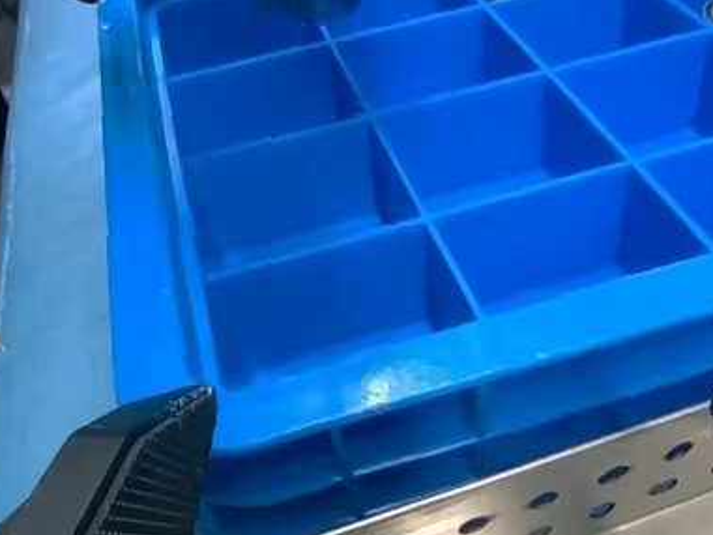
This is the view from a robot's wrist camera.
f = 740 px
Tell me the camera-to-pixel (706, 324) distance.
Pixel (706, 324) sits about 14.0cm away.

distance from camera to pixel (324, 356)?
Around 20.3cm.

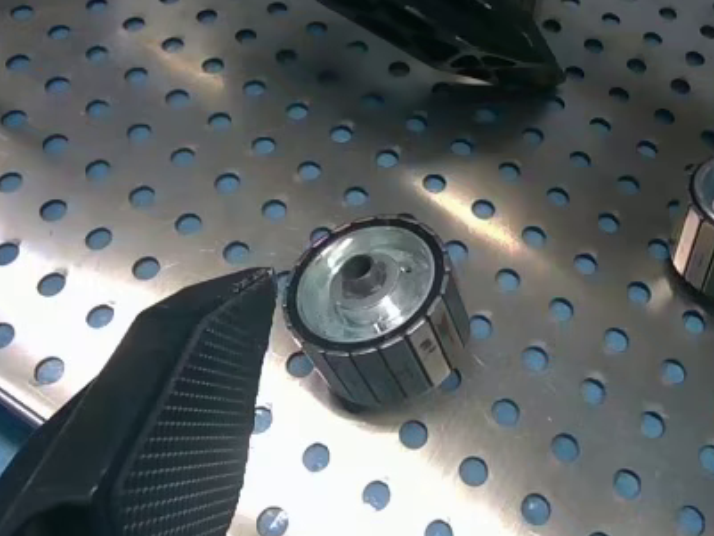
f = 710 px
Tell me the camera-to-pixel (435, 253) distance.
Pixel (435, 253) sits about 17.5cm away.

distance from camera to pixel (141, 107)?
Around 23.9cm.

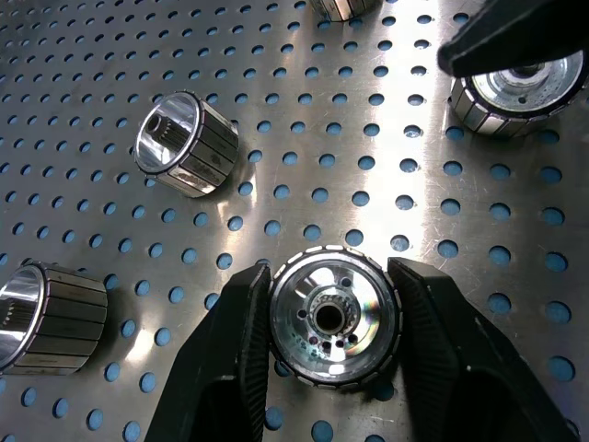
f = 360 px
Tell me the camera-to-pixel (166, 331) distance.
Pixel (166, 331) sits about 13.4cm away.

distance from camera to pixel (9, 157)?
Around 19.4cm.

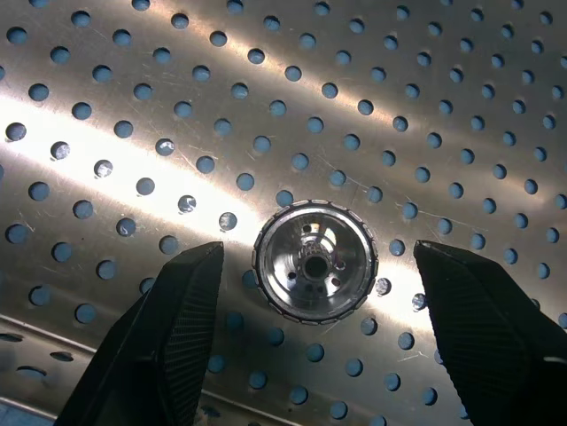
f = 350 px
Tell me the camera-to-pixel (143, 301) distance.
Pixel (143, 301) sits about 7.0cm away.

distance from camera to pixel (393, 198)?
Around 16.4cm.

